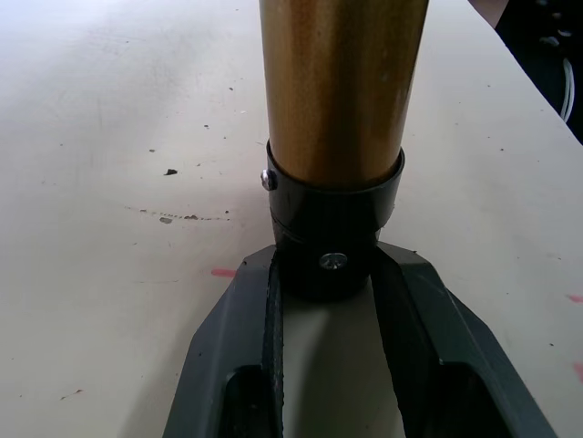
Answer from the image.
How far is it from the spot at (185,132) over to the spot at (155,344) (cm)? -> 8.9 centimeters
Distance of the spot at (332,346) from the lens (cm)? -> 9.1 centimeters
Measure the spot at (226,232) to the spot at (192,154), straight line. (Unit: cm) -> 4.1 centimeters
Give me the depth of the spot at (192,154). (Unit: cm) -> 13.9 centimeters
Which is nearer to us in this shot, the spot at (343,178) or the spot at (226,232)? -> The spot at (343,178)
